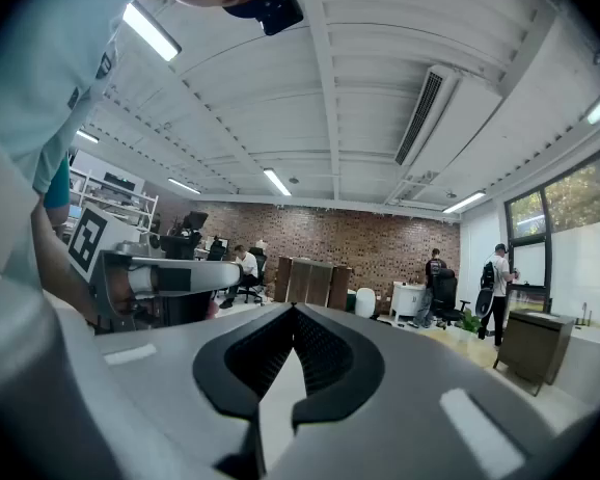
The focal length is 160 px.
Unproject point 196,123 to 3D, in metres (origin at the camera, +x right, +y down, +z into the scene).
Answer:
(-1.705, -1.915, 1.898)

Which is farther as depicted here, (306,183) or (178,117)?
(306,183)

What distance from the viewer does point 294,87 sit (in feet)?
4.320

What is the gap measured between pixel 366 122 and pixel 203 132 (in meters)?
2.662

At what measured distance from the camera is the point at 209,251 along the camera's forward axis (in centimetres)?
382.6

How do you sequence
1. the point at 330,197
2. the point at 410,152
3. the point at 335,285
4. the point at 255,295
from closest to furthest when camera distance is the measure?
the point at 410,152 → the point at 335,285 → the point at 255,295 → the point at 330,197

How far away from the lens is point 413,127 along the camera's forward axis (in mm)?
1247

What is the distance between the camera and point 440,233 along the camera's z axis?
3.340 meters

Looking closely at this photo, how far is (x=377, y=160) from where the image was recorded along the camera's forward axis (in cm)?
241.4

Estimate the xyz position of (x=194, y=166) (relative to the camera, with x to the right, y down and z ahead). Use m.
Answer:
(-2.754, -1.888, 3.367)

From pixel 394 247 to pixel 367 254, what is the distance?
70.7 centimetres

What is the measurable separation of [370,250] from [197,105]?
4.421 metres

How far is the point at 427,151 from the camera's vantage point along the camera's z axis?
1465 mm

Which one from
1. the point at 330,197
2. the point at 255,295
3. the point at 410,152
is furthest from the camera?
the point at 330,197

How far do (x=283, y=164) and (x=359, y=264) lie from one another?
9.581ft

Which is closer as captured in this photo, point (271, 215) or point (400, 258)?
point (400, 258)

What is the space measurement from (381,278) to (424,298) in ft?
3.522

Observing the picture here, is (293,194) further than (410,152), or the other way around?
(293,194)

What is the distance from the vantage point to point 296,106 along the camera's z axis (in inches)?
62.81

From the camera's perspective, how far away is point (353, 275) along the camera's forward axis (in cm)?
374.9

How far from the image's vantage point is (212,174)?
12.515 feet

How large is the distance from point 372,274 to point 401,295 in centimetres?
83.2

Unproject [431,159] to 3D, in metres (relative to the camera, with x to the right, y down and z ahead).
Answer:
(1.746, -1.026, 1.574)
